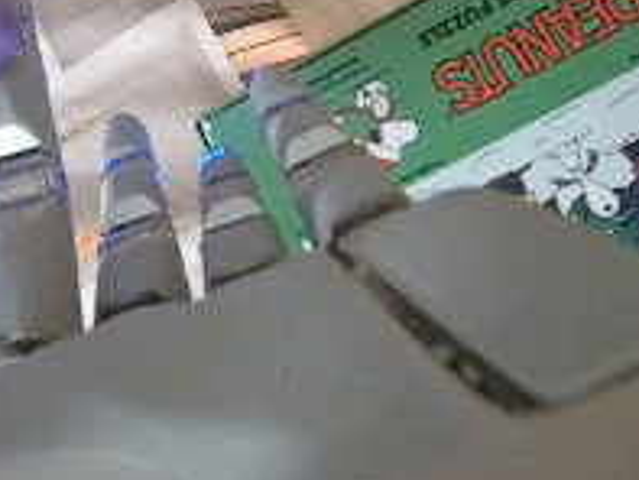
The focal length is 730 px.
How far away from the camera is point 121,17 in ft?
2.234

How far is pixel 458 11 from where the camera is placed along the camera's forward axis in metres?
0.241

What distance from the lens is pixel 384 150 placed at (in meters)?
0.233

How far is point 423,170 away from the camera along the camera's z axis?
234mm

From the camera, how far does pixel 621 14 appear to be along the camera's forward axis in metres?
0.245

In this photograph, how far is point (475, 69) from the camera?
23.9 centimetres

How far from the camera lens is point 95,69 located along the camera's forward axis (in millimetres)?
670

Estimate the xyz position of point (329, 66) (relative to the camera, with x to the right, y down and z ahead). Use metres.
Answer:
(0.002, -0.051, 0.236)

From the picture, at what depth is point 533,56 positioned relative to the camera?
241mm

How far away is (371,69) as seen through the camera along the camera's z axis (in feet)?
0.776
